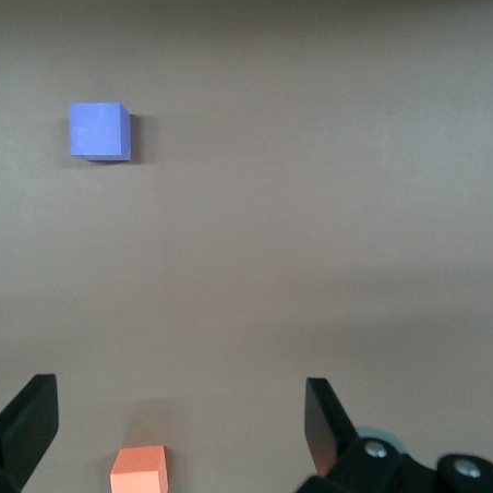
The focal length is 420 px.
Check whether the purple block at pixel [98, 132] measures more than 2 in from side to side. Return a boolean.
true
How far from the purple block at pixel [98, 132] is the orange block at pixel [140, 470]?
16.4 in
